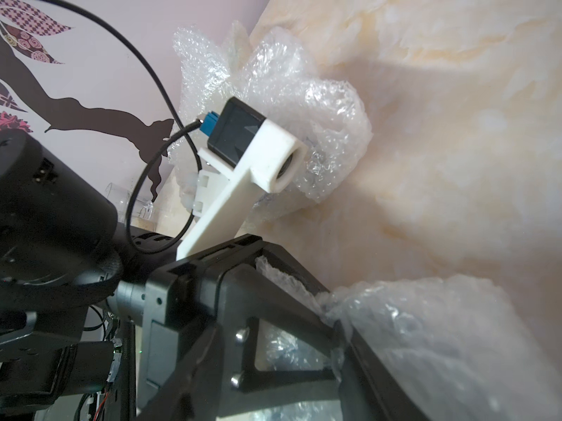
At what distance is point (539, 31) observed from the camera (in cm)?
14.1

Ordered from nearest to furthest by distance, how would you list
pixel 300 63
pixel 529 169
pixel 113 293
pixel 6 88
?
pixel 529 169 → pixel 113 293 → pixel 300 63 → pixel 6 88

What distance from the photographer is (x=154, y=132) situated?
0.54 m

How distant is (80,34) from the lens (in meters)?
0.42

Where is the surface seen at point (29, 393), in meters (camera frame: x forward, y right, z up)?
(0.277, -0.292, -0.198)

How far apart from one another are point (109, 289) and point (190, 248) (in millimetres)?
61

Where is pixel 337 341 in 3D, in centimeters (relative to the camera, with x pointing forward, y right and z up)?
(9.5, 2.2, -4.9)

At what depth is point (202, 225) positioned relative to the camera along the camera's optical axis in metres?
0.13

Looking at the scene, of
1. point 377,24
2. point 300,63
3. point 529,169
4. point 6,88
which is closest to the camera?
point 529,169

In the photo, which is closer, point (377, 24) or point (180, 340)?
point (180, 340)

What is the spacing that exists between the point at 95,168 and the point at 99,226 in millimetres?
489

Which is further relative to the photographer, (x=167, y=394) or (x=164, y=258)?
(x=164, y=258)

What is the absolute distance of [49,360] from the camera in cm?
30.0

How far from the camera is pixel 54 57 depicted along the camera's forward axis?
413 millimetres

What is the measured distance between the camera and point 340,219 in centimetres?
19.1

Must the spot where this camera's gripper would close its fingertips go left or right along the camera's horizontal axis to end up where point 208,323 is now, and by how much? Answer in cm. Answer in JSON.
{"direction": "left", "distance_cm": 3.3}

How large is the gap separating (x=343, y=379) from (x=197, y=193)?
12.0 centimetres

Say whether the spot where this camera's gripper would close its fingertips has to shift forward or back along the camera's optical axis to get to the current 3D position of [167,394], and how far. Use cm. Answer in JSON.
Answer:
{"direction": "back", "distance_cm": 3.4}

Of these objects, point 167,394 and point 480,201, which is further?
point 480,201

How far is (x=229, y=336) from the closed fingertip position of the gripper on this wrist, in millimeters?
24

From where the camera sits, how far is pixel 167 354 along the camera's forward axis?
0.10 m

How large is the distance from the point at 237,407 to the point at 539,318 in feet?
0.45

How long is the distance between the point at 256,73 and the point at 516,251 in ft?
0.65

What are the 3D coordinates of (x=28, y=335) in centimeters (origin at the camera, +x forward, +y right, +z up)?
(14.6, -15.6, -7.2)

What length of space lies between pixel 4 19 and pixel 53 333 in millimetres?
515

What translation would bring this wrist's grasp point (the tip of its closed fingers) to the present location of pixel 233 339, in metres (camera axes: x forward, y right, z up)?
(0.008, -0.021, -0.004)

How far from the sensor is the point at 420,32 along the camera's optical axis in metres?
0.20
